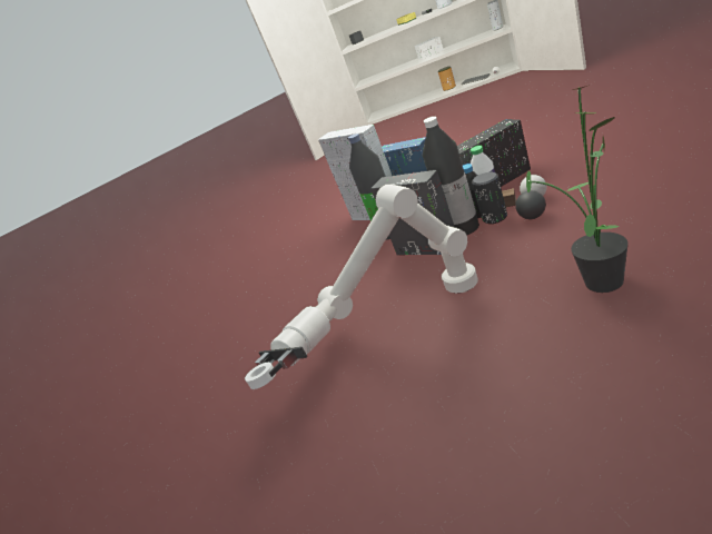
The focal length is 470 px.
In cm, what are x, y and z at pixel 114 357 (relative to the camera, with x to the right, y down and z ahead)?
(-72.7, 27.2, 141.5)

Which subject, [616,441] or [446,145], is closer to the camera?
[616,441]

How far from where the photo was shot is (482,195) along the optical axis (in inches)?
47.25

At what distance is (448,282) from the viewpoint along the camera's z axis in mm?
1036

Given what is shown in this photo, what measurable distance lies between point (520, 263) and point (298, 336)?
1.696ft

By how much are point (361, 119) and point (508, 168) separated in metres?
1.415

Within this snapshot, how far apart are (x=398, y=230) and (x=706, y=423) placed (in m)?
0.770

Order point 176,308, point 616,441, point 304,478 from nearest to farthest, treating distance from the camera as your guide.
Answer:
point 616,441 → point 304,478 → point 176,308

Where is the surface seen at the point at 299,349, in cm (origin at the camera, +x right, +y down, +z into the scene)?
(-10.4, 15.4, 87.6)

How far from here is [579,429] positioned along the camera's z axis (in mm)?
670

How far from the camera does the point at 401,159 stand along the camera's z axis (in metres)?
1.415

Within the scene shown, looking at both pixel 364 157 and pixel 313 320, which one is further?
pixel 364 157

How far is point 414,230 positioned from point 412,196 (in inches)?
12.28

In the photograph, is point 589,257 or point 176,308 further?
point 176,308

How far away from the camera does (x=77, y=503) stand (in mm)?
935

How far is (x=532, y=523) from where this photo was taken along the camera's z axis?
1.935 feet

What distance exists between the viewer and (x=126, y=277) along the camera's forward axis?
6.594 ft

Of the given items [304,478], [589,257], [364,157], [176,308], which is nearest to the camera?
[304,478]

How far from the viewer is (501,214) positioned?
122.1cm

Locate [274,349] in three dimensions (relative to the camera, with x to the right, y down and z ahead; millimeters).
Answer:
(-161, 163, 929)

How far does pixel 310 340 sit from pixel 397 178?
485 mm

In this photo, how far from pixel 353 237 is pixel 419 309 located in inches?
20.02

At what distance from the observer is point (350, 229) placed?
1.551 meters
